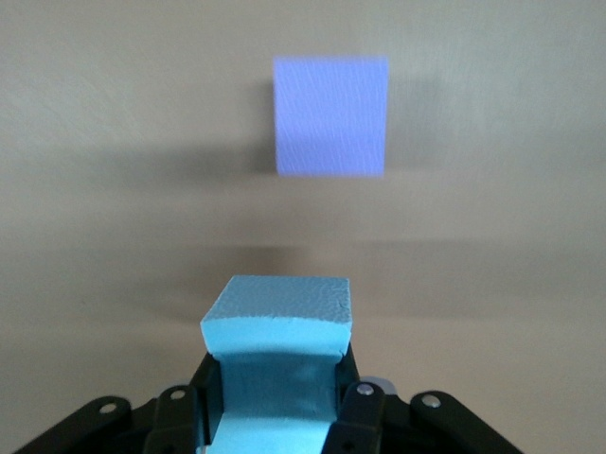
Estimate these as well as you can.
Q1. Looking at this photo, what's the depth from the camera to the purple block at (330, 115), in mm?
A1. Around 190 mm.

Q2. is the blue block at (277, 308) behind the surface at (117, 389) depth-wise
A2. nope

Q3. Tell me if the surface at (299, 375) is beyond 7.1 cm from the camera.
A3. yep

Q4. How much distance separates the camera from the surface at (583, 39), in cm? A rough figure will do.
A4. About 22 cm.

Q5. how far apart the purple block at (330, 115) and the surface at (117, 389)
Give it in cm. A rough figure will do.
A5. Around 30 cm, point to point.

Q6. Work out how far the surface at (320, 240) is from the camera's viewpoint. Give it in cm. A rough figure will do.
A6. Roughly 27 cm from the viewpoint.

